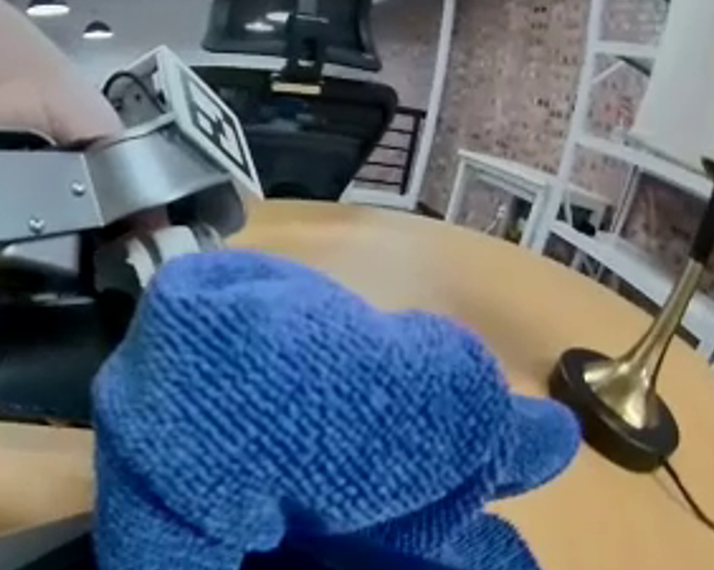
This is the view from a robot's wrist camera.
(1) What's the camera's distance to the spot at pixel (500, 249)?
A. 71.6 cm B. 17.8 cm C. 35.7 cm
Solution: A.
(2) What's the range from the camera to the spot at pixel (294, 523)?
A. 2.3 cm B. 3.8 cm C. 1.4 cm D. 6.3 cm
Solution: D.
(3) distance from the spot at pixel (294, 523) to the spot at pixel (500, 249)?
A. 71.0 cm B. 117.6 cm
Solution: A.
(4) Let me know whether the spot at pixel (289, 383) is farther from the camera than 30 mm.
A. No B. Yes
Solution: B.
